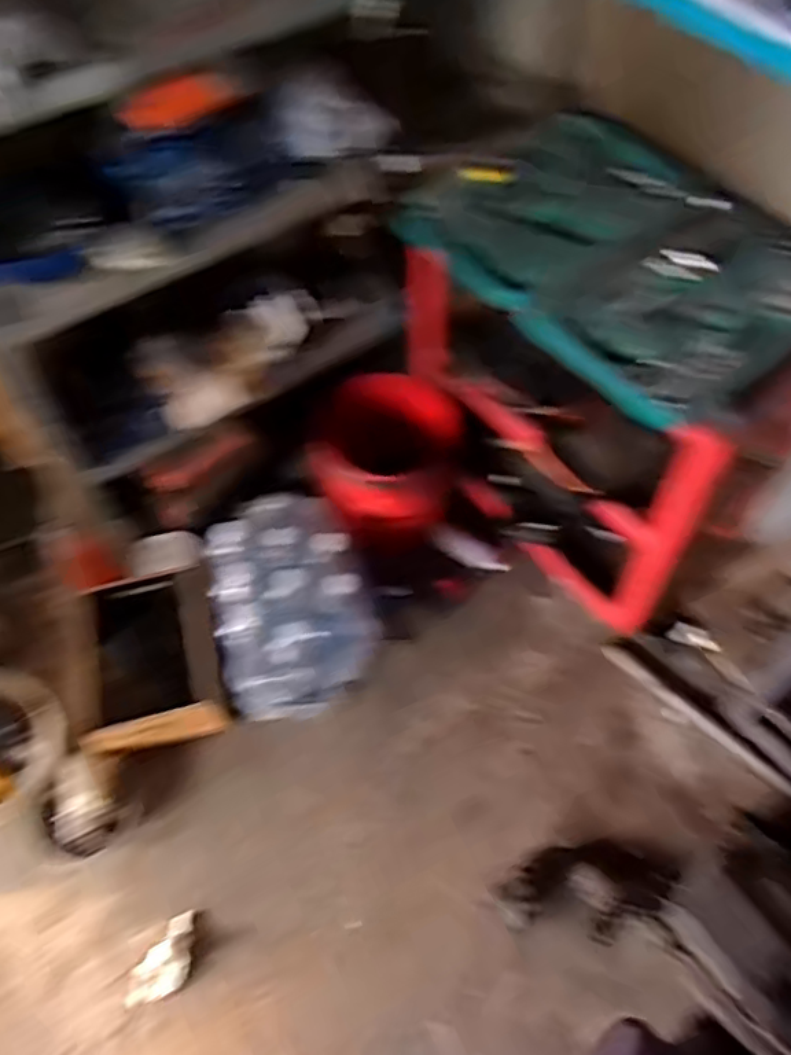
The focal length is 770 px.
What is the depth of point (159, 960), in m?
1.233
